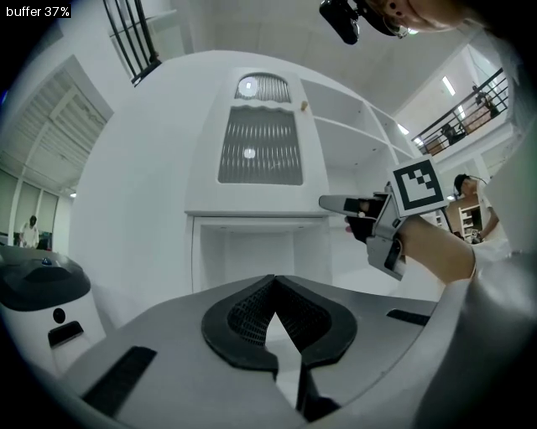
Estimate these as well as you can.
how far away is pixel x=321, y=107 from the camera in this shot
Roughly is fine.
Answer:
540mm
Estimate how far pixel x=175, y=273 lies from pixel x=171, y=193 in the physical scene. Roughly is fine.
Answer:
322mm
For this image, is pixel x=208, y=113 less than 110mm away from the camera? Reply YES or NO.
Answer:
NO
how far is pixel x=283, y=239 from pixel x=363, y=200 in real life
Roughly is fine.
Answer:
331mm
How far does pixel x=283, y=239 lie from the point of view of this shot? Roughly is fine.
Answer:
458mm
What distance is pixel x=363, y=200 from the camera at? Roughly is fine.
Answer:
161mm
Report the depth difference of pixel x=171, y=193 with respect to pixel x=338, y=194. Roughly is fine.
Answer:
-124mm
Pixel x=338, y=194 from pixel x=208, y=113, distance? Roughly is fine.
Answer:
601mm
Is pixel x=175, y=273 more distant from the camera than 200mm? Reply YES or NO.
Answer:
YES
